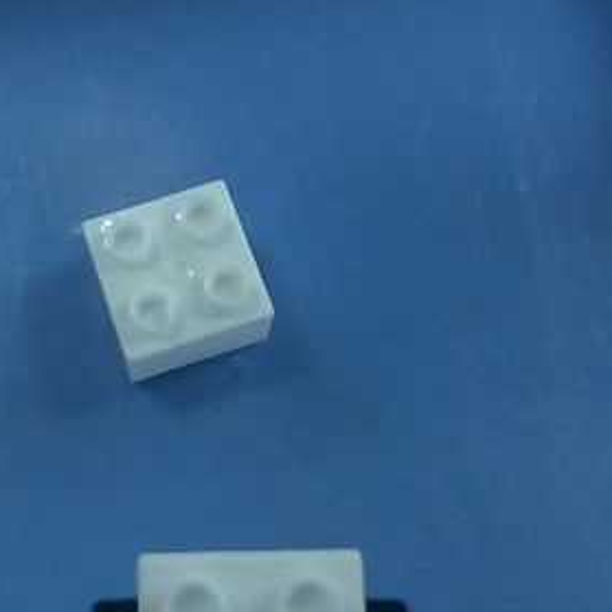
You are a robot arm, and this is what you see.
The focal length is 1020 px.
The estimated width of the block at x=176, y=264 is 3.2 centimeters.
From the look of it, the blue tray is 25.4 centimeters from the camera.
The distance of the blue tray at x=483, y=31 from the block at x=176, y=264 is about 10.5 centimeters.
